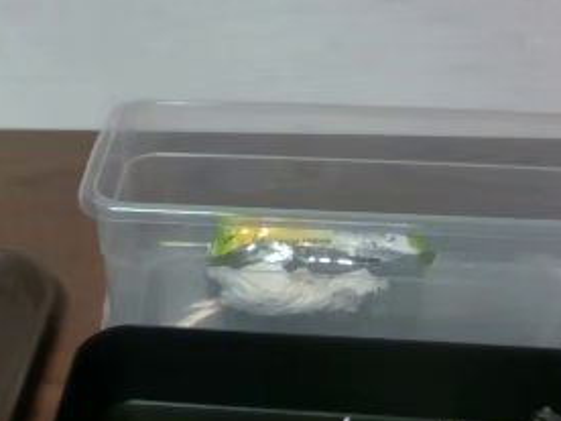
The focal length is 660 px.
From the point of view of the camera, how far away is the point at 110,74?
586 mm

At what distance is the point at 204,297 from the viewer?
0.307 meters

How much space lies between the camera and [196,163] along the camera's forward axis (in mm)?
401

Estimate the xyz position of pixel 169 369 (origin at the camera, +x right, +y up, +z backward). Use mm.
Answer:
(-54, -78, -317)

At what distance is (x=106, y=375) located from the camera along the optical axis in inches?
12.08

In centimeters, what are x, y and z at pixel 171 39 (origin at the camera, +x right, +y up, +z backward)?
(-9.7, 15.0, -57.8)

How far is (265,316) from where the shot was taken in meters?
0.314

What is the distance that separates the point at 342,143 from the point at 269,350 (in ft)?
0.479

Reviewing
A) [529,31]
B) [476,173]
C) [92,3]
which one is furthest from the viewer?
[529,31]

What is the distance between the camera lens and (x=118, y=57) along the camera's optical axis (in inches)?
22.83

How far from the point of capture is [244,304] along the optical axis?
1.016ft

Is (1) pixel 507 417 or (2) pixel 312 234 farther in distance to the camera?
(1) pixel 507 417

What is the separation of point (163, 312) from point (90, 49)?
343mm

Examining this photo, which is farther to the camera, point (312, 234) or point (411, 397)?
point (411, 397)

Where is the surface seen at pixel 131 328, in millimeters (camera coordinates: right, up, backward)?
(-71, -56, -305)

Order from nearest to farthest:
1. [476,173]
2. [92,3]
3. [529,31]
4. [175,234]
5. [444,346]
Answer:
[175,234] < [444,346] < [476,173] < [92,3] < [529,31]

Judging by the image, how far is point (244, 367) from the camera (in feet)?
1.054

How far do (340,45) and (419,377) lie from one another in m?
0.355

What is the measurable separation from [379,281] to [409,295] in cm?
1.7

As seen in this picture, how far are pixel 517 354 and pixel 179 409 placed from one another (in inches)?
6.25

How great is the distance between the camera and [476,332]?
0.329 meters

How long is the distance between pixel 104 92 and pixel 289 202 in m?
0.261

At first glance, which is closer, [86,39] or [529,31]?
[86,39]
